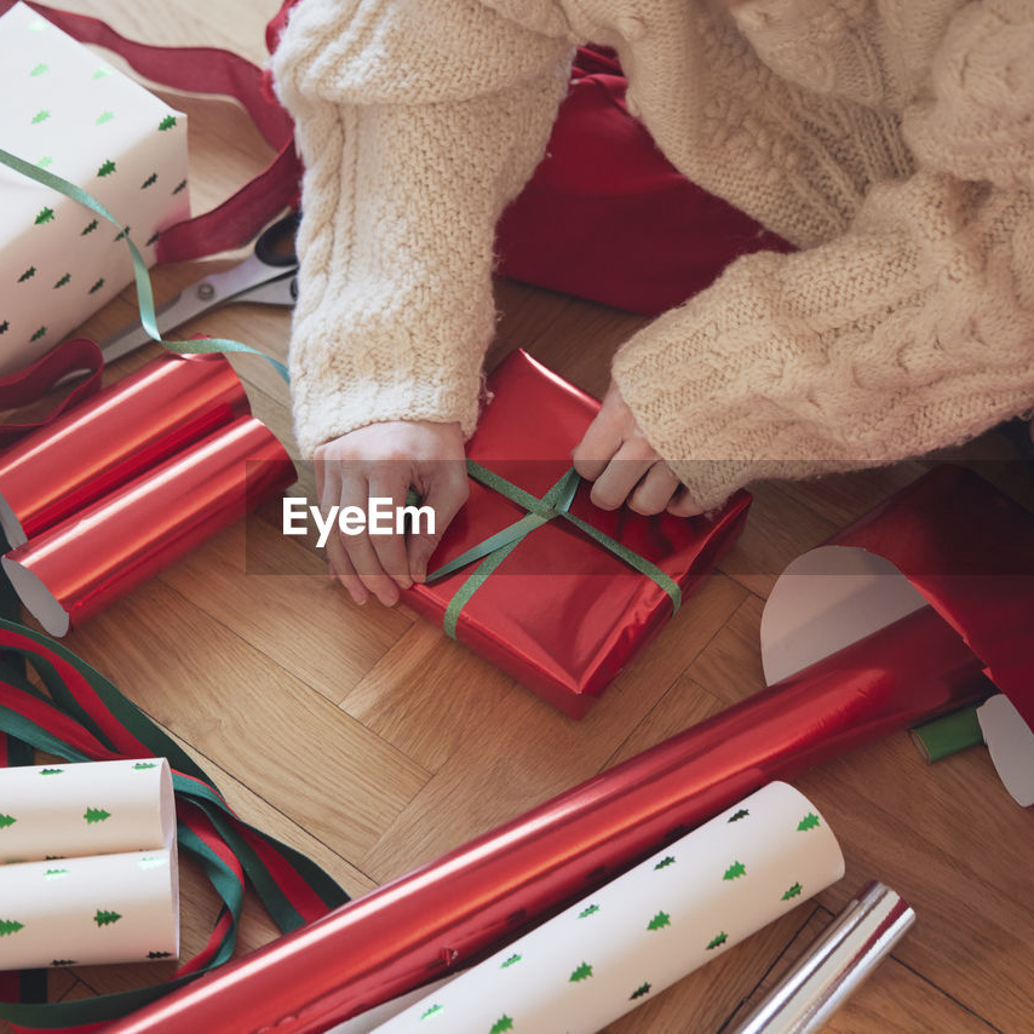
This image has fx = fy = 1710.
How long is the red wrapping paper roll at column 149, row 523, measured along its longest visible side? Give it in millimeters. 170mm
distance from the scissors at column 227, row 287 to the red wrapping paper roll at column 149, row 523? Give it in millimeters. 200mm
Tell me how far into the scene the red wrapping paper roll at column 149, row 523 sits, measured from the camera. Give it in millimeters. 966mm
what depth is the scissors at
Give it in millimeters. 1095mm
